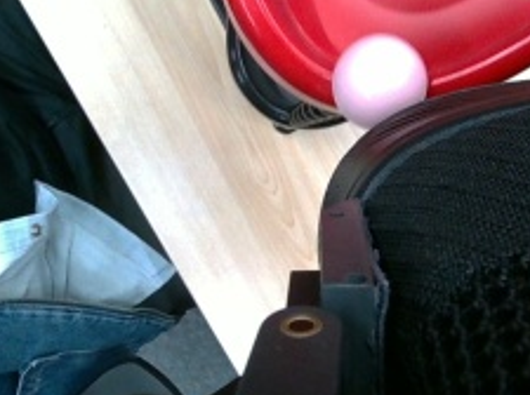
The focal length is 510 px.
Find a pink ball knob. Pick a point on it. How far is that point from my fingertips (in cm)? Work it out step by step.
Where the fingertips would meet: at (378, 234), depth ≈ 11.2 cm
Pink ball knob: at (378, 74), depth ≈ 16.3 cm
Ahead = object depth - fingertip depth = 16.3 - 11.2 = 5.1 cm
Right of the fingertips ≈ 0.4 cm
Down from the fingertips ≈ -4.8 cm
Total distance = √(ahead² + right² + down²) = √(5.1² + 0.4² + (-4.8)²) = 7.0 cm
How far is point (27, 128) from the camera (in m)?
0.497
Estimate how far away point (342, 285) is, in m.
0.082
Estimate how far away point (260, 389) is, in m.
0.063
